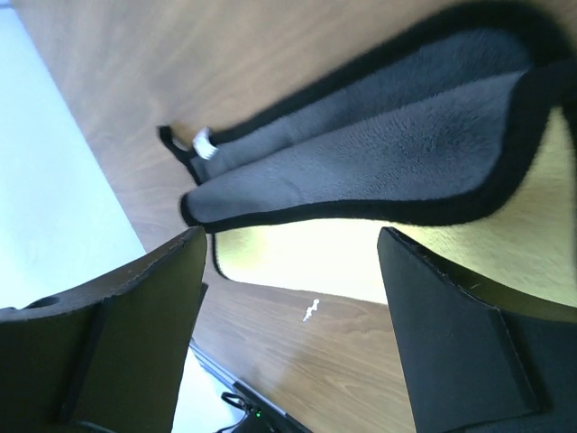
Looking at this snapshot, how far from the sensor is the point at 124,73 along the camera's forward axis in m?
0.380

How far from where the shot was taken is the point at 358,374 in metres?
0.312

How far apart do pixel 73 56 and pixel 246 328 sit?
44.1 cm

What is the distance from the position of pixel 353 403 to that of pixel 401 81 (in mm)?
325

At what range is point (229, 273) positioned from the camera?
1.282 feet

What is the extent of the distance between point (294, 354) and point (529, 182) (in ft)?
1.114

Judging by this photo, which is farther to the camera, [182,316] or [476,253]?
[476,253]

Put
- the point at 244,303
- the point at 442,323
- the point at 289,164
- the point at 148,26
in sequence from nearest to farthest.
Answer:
the point at 442,323 → the point at 289,164 → the point at 148,26 → the point at 244,303

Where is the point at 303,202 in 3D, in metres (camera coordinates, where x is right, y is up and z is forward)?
(0.006, -0.008, 0.231)

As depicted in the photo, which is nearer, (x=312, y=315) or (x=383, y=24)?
(x=383, y=24)

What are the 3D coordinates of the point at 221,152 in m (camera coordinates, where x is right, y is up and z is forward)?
(-0.061, 0.031, 0.292)

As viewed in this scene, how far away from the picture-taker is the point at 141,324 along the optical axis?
86mm

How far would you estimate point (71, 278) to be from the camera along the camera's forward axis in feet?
2.012

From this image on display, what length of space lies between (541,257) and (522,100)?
0.230ft

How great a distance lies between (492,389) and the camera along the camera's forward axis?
66 millimetres

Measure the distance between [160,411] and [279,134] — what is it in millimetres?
170

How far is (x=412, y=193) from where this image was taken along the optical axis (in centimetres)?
17.1

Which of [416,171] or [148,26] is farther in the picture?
[148,26]

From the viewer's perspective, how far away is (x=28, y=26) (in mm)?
600

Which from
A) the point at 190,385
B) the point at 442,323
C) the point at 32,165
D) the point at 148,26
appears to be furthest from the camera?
the point at 190,385

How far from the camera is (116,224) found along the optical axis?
0.666 m

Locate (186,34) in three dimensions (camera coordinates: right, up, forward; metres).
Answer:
(-0.081, 0.114, 0.265)

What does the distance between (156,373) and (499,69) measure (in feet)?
0.494
